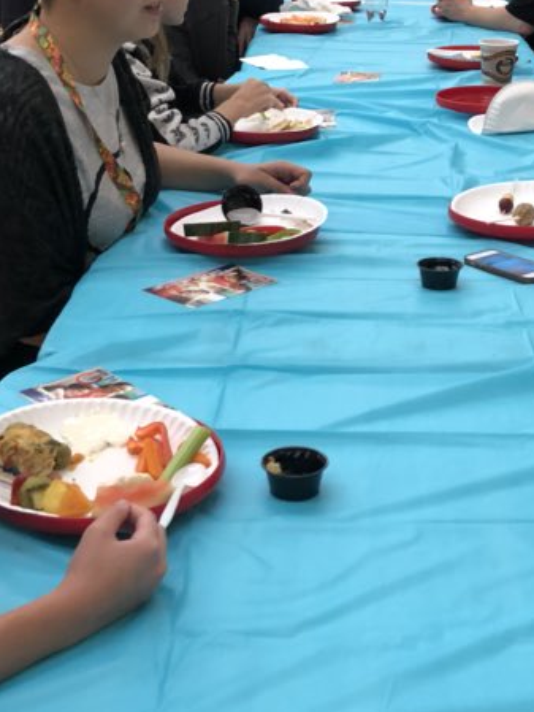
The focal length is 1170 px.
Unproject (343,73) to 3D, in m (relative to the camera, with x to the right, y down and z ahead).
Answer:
(0.22, -0.80, 3.34)

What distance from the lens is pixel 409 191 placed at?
7.69ft

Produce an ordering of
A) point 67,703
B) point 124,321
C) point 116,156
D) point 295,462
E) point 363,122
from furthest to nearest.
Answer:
point 363,122
point 116,156
point 124,321
point 295,462
point 67,703

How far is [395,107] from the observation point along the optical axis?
297cm

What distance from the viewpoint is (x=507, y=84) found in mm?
2962

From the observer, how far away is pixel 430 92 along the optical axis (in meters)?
3.11

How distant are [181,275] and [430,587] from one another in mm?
950

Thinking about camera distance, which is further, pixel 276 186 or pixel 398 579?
pixel 276 186

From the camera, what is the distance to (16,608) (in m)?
1.06

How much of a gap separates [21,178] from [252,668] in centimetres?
122

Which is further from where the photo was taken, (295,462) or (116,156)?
(116,156)

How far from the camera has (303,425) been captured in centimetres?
143

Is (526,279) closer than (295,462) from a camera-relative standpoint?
No

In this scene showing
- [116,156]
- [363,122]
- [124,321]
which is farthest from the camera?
[363,122]

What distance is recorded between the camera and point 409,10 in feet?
14.6

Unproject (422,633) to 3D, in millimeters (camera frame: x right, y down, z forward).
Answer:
(144, 256, 1063)

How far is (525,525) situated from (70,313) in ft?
2.79

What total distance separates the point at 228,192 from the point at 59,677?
1255 millimetres

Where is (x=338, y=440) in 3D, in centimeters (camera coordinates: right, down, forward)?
(9, 10, 141)

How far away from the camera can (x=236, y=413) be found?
1.47 m

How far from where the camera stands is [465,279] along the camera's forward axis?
190 cm

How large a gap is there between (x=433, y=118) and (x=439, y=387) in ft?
4.84

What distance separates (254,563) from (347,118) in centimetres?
190
